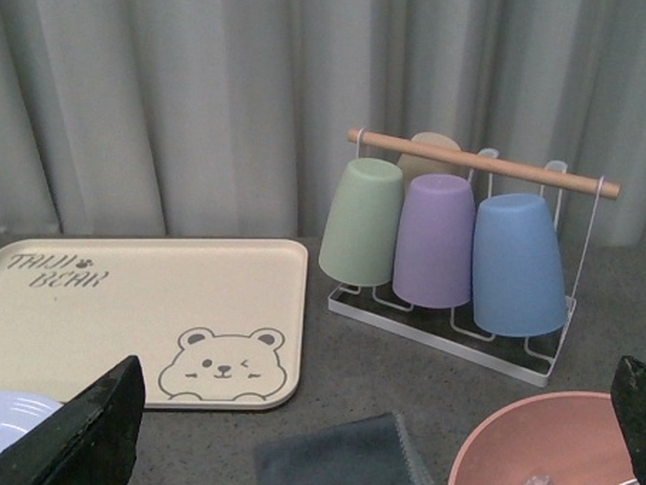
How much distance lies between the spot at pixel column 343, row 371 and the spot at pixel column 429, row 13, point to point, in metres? Roughly 0.406 metres.
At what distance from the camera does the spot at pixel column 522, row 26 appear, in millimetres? 637 millimetres from the camera.
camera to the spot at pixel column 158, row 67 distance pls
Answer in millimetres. It's roughly 643 millimetres from the lens.
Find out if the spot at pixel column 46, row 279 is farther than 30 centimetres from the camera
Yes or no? yes
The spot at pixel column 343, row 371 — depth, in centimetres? The camera is 53.0 centimetres from the spot at pixel column 343, row 371.
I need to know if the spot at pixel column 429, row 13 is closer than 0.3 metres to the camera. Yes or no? no
